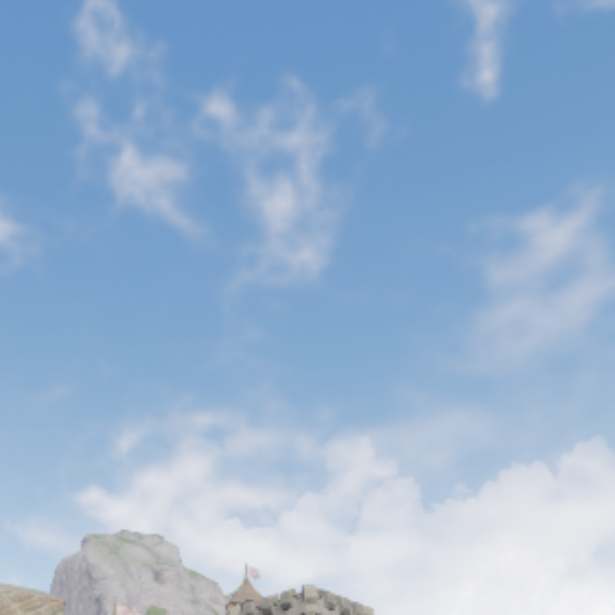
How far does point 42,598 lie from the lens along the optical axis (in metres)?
9.41

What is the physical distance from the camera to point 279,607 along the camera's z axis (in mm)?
69150

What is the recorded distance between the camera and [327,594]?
69298mm

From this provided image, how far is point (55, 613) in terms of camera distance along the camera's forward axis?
30.8 feet

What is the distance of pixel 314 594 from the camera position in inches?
2664
